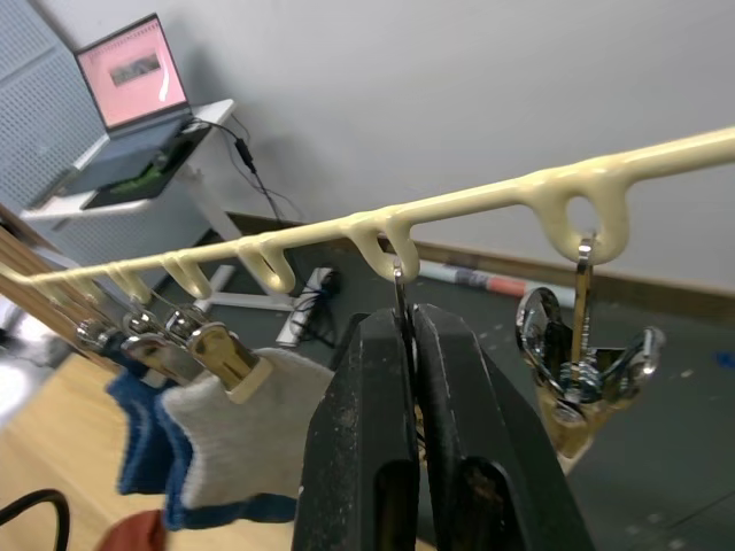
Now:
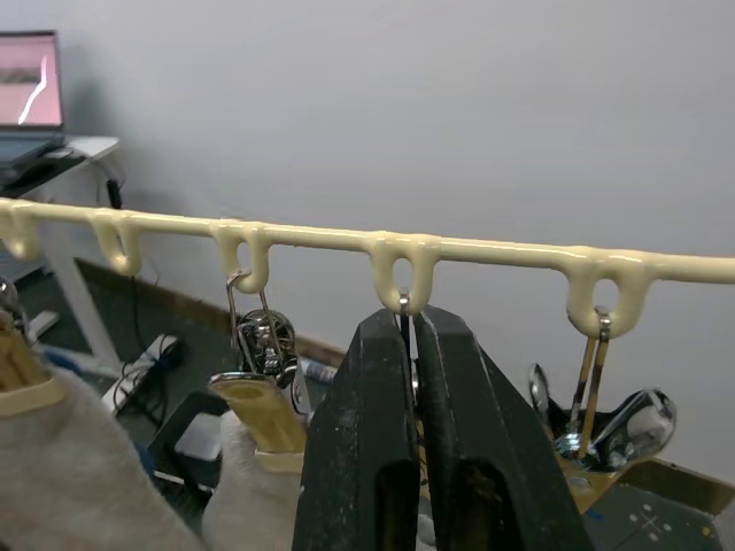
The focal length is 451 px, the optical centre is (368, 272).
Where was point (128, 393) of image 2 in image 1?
[302, 324]
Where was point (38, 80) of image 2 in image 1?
[158, 65]
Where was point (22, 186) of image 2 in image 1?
[172, 167]
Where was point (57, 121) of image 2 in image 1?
[182, 98]
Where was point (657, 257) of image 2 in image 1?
moved
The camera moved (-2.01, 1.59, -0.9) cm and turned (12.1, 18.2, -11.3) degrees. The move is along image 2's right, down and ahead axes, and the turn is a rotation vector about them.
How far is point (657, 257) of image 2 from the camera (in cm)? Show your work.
Same point in image 1: it moved, so can't triangulate
Depth by eye ≈ 8.8 cm
